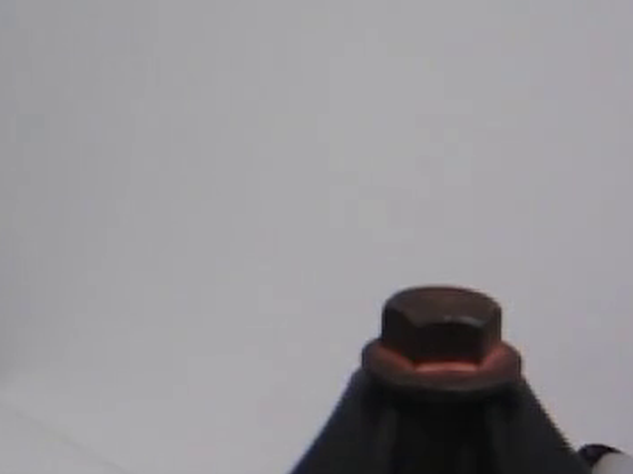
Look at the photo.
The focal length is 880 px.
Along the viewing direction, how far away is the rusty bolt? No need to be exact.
The rusty bolt is at a depth of 10cm.
